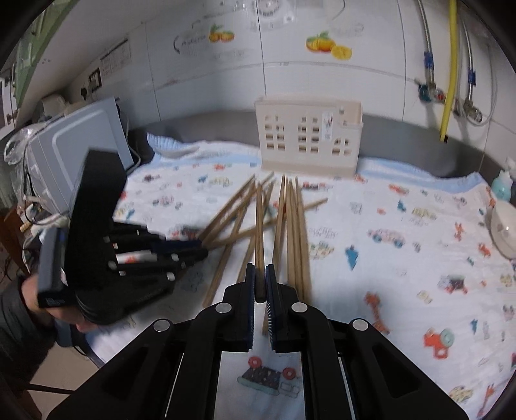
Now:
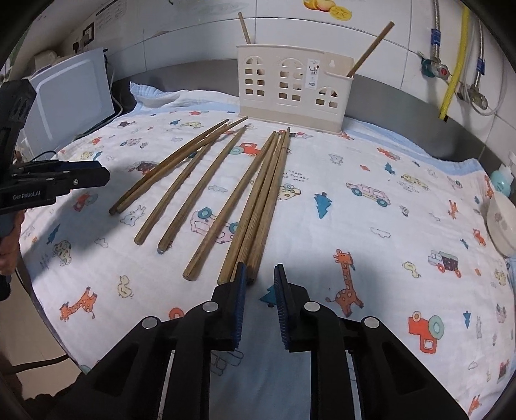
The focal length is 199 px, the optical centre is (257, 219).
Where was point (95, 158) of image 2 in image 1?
[130, 218]
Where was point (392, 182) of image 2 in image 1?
[405, 221]
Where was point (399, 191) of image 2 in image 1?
[411, 228]
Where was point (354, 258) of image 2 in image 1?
[380, 297]
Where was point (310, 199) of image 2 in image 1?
[342, 254]
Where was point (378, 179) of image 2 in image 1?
[393, 220]
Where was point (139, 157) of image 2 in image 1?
[178, 220]
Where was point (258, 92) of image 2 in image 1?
[279, 147]
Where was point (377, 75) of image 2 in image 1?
[381, 110]
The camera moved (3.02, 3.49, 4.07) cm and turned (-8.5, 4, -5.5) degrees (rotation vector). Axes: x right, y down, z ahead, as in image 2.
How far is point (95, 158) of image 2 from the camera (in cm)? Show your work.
Match in image 1: (130, 218)
Lens distortion: too large to triangulate
Depth ≈ 25.3 cm
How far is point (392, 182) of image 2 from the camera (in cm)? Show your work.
Match in image 1: (405, 221)
Lens distortion: too large to triangulate
Depth ≈ 21.6 cm
